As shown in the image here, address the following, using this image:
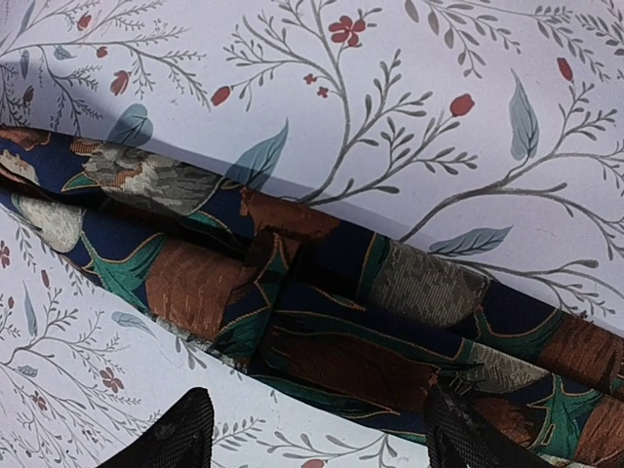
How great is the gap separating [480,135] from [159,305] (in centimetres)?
12.6

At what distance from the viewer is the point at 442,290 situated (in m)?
0.102

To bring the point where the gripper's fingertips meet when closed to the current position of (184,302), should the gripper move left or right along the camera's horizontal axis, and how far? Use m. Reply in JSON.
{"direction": "left", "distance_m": 0.046}

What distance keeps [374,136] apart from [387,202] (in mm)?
22

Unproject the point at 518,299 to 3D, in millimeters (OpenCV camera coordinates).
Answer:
(71, 24, 100)

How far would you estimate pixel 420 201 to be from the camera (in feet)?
0.341

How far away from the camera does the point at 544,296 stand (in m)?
0.099

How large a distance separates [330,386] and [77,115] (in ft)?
0.518

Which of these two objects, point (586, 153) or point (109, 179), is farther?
point (109, 179)

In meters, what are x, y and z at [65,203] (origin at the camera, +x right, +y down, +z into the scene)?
(-0.109, -0.012, 0.118)

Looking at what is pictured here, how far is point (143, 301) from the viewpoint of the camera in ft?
0.361

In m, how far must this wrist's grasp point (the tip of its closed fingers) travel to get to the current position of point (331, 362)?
0.015

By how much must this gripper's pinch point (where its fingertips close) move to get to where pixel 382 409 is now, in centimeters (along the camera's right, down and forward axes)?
(2.2, 0.9, 0.8)

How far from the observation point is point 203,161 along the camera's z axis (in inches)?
4.48

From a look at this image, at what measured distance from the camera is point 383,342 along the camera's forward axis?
103 millimetres

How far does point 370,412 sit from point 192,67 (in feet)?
0.467

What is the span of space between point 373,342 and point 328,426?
4.4cm

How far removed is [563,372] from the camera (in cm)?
9.5

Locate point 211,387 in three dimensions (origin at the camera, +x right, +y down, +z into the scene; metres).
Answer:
(-0.042, 0.063, 0.121)

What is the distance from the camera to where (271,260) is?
0.106 metres

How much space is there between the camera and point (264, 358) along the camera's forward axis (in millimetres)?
106

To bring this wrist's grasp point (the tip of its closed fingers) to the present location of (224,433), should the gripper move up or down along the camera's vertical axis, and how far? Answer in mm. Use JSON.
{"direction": "down", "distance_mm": 35}

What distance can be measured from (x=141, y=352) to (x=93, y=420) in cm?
7.2
